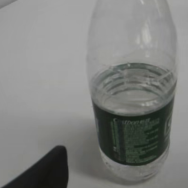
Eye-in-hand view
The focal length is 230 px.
Figure out if the end effector must move up or down in its own image frame to point at the bottle seen at 134,92.

That's a move up.

how far do I still have to push forward to be even with the bottle seen at 134,92

4.3 cm.

